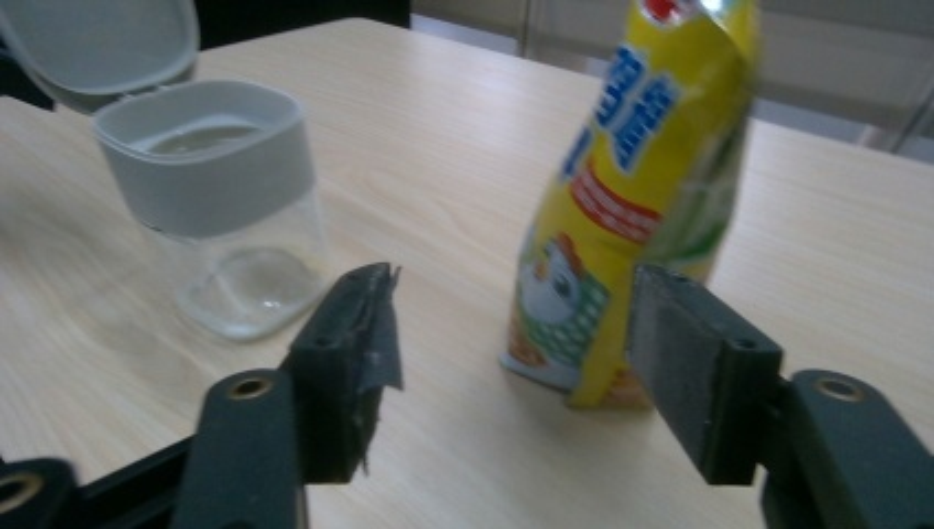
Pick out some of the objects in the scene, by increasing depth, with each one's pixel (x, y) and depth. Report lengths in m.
yellow seasoning packet: [650, 175], 0.133 m
clear jar with lid: [219, 177], 0.185 m

